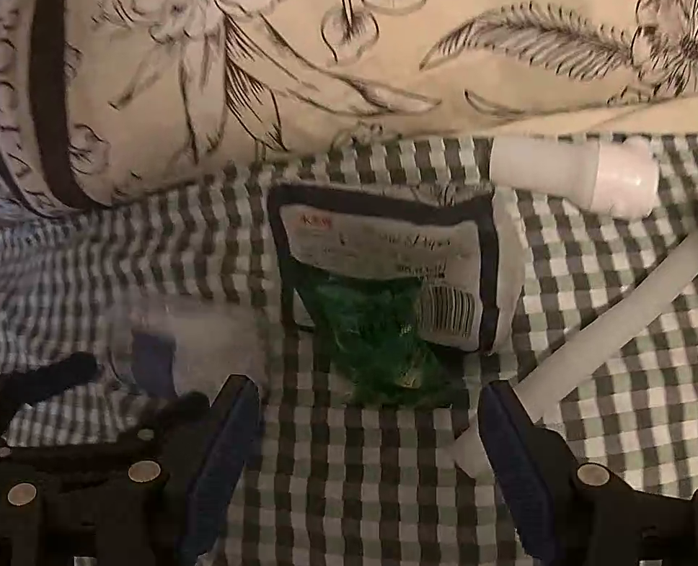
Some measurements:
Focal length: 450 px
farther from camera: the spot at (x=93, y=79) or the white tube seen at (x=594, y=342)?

spot at (x=93, y=79)

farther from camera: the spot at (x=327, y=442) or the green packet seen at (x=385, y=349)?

spot at (x=327, y=442)

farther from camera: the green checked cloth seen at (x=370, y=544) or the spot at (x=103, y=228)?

spot at (x=103, y=228)

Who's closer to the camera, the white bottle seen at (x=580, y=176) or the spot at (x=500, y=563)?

spot at (x=500, y=563)

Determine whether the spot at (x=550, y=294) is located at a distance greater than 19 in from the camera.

no

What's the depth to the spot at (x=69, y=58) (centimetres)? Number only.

22.2

